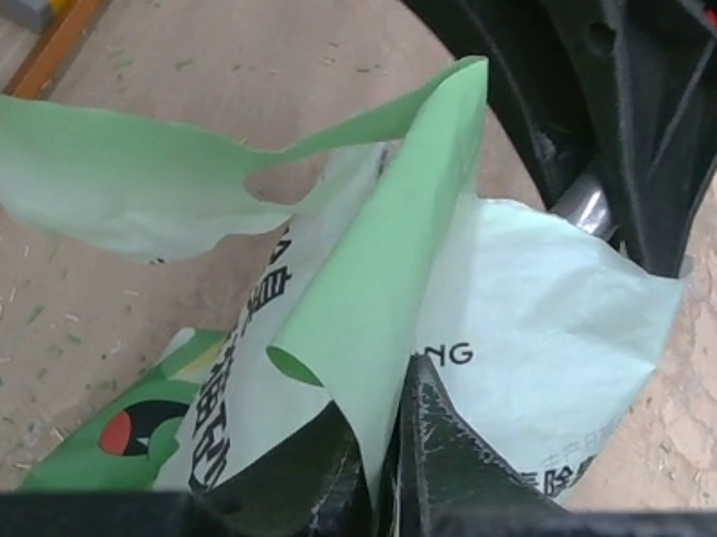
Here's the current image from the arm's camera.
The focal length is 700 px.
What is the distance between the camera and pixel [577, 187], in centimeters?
approx. 20.9 centimeters
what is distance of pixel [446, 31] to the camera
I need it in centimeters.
approx. 21.4 centimeters
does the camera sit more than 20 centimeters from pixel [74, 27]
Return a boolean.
true
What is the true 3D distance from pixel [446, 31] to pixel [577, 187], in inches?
approx. 2.5 inches
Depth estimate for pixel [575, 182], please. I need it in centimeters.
approx. 21.1 centimeters
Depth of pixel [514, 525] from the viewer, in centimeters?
approx. 3.3 centimeters
